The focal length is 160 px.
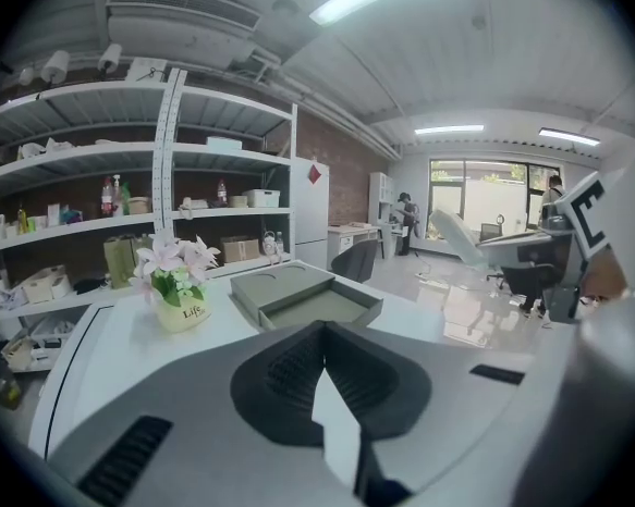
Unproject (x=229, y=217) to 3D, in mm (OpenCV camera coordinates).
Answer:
(-921, -373, 1564)

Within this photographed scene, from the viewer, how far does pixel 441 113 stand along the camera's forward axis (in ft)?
6.415

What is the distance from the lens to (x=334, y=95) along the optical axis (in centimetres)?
192.2

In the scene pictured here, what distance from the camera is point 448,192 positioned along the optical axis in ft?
11.476

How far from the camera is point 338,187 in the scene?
2766 mm

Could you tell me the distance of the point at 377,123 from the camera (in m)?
2.419

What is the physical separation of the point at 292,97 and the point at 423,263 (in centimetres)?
370.1

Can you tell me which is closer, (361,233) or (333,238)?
(333,238)

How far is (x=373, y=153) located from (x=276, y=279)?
4.097 metres

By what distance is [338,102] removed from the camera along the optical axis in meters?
2.122

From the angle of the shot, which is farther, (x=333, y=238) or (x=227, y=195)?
(x=333, y=238)

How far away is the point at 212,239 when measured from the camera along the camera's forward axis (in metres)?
1.489

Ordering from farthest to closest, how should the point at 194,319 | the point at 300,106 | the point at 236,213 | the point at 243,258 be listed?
the point at 300,106 → the point at 243,258 → the point at 236,213 → the point at 194,319

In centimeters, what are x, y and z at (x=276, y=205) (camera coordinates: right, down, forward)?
(-36.0, -41.9, 136.1)

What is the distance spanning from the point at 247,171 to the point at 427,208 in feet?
14.223

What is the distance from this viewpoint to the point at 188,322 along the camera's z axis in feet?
0.910

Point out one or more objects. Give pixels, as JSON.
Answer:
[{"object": "point", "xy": [321, 326]}]

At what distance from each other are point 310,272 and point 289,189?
1.078 metres
